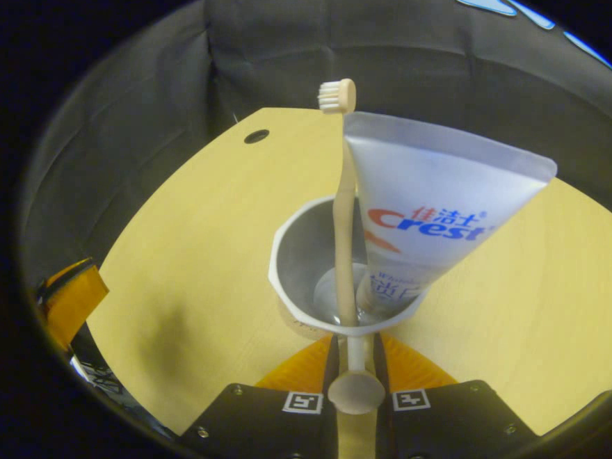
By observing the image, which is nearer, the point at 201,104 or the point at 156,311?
the point at 156,311

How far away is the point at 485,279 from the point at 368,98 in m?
0.466

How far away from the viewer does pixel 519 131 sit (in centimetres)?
23.2

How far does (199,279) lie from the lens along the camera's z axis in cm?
25.8

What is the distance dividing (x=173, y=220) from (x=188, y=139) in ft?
2.497

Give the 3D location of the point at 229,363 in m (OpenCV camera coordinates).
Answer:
(-0.084, 0.146, 0.183)

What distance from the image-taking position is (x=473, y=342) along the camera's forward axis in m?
0.131

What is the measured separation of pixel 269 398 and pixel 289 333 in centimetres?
13.4

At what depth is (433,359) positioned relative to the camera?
13.6 cm

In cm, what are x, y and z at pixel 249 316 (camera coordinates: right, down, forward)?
(-6.0, 9.7, 21.1)

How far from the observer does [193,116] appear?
2.553 feet

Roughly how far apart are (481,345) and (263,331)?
0.663 feet

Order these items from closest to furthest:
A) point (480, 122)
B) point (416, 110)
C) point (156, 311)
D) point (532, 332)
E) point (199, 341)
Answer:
1. point (532, 332)
2. point (199, 341)
3. point (156, 311)
4. point (480, 122)
5. point (416, 110)

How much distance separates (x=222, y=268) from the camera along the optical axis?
25.7cm

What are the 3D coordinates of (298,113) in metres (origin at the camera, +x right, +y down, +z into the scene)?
(-0.031, -0.307, 0.475)

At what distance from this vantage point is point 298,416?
0.049 metres

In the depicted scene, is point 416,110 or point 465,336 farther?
point 416,110

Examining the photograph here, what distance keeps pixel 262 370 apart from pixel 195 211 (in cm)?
28.1

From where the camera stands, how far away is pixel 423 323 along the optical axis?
0.161 meters

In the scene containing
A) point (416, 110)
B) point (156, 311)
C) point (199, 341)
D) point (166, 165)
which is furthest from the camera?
point (166, 165)

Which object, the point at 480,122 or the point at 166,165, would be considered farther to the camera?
the point at 166,165

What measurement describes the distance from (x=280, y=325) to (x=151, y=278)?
0.238 meters

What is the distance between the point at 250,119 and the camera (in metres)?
0.525
